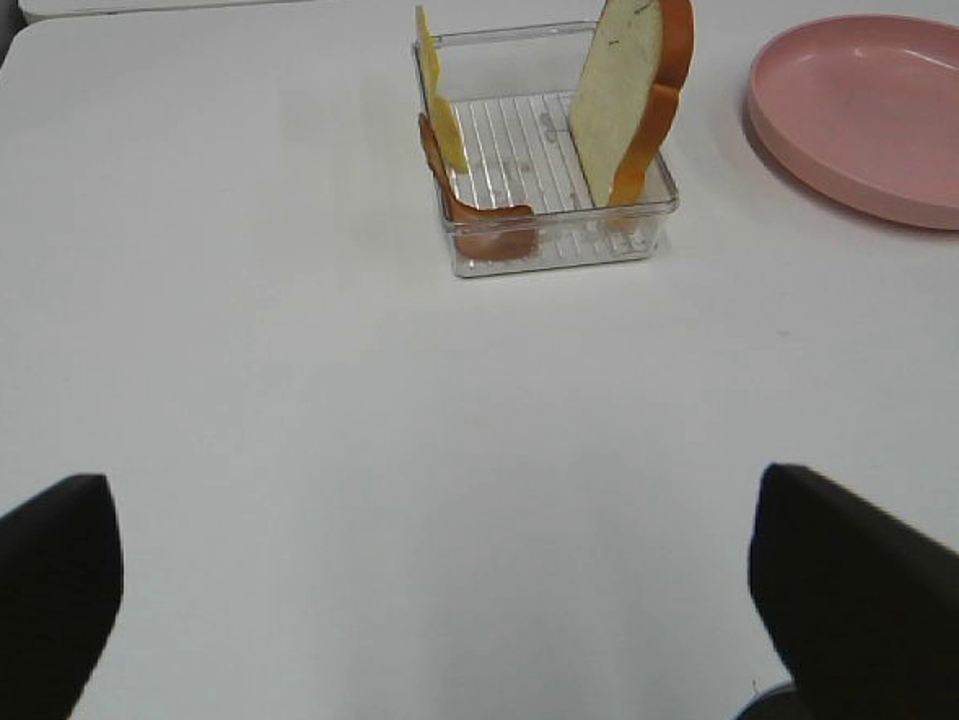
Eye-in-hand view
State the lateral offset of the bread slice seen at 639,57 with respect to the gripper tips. right: 5 in
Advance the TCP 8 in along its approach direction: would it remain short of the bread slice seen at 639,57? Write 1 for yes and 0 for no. 1
